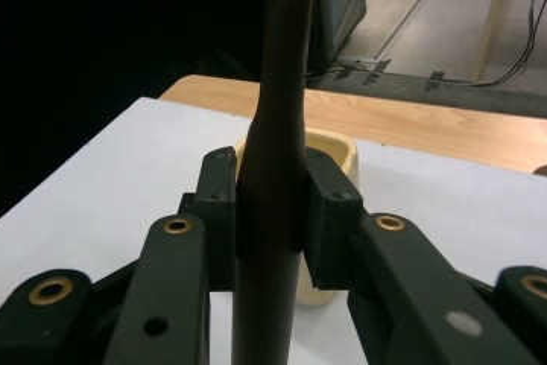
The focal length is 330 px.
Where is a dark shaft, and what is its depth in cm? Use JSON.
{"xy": [271, 181], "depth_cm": 8.5}
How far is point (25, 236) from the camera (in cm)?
39.6
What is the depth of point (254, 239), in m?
0.088
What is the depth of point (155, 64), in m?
1.267
